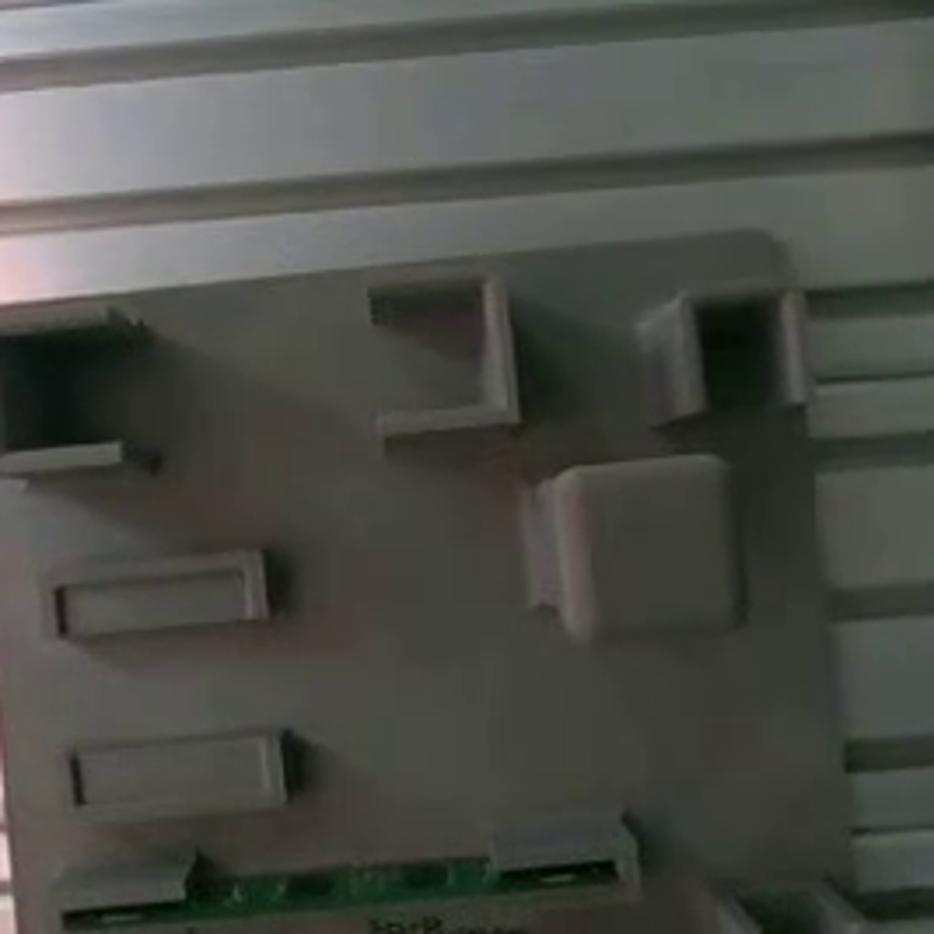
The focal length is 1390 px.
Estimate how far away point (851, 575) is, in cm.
36.4
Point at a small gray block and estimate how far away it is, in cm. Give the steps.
Location: (634, 557)
Edges: (623, 465), (641, 635)
Span in the image = √((641 − 623)² + (635 − 465)²) = 171 px
True span ≈ 2.7 cm
Depth = focal length × true span ÷ span in the image = 1390 × 2.7 ÷ 171 = 21.9 cm
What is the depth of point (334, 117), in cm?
37.1
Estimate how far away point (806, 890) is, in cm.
35.4
